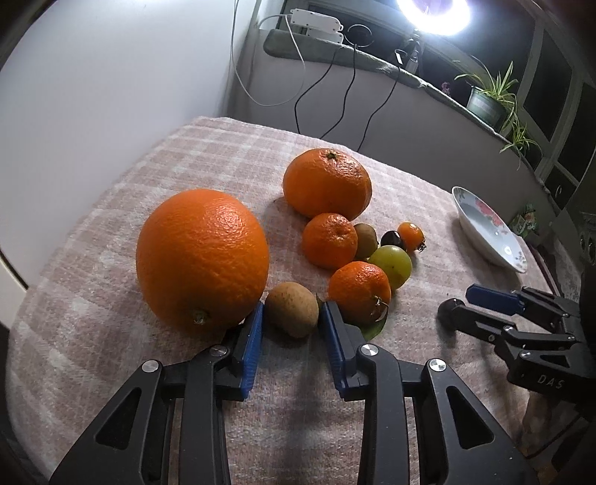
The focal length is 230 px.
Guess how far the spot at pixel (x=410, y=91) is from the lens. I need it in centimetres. 43
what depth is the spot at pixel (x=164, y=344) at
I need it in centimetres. 9
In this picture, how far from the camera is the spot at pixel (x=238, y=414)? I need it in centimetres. 8
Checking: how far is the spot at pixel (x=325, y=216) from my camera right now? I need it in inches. 6
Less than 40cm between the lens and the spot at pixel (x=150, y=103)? yes
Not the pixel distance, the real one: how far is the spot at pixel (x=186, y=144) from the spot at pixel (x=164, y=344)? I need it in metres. 0.23
